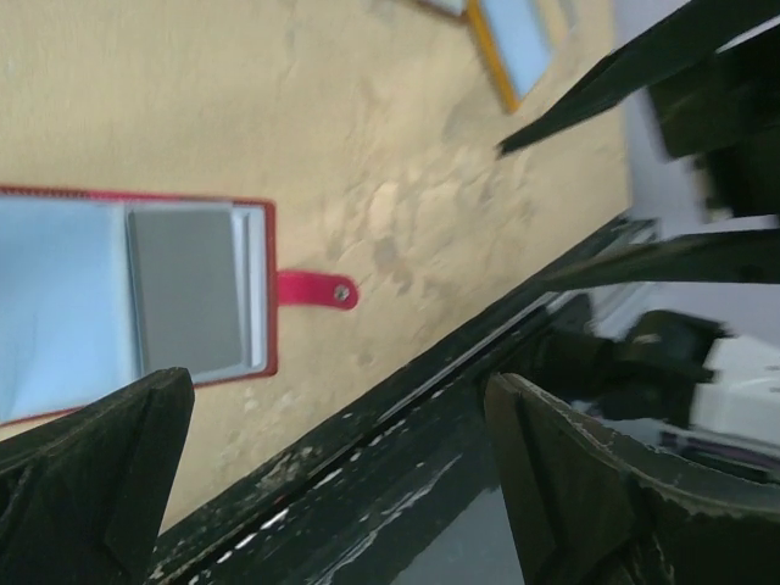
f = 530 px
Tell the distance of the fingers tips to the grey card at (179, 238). approximately 15.6 cm
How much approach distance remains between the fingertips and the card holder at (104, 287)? approximately 8.6 cm
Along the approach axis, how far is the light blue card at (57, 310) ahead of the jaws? approximately 7.1 cm
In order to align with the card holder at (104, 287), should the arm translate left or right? left
